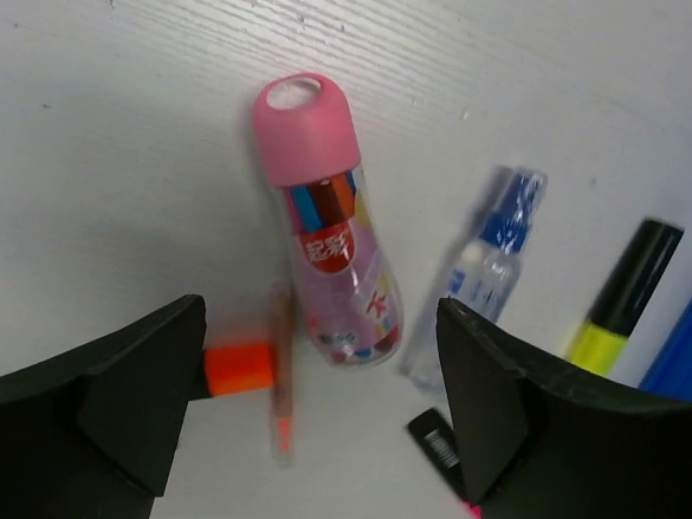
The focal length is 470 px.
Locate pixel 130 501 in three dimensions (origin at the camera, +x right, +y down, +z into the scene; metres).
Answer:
(-0.046, 0.052, 0.098)

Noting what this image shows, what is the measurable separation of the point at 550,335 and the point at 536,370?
0.23 m

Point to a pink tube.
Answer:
[327, 220]

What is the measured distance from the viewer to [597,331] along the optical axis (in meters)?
0.29

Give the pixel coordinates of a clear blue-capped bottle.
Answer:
(486, 264)

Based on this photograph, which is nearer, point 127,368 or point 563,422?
point 563,422

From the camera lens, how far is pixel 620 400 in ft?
0.23

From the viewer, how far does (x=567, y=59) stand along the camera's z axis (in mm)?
238

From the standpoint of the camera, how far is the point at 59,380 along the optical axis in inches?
3.10

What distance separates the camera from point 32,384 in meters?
0.08

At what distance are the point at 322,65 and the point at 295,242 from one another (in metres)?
0.08

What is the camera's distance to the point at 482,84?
233 mm

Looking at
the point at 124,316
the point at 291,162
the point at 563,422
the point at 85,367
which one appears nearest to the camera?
the point at 563,422

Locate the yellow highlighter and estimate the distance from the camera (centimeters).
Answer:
(622, 299), 28.3 centimeters

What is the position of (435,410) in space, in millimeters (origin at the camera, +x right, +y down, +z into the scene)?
(57, 96, 296)

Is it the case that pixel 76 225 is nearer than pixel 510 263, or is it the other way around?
pixel 76 225

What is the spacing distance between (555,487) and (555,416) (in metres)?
0.01

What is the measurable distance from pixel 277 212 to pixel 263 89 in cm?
5.9

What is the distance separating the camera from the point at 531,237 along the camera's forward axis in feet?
0.89

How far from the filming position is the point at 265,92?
0.649 feet
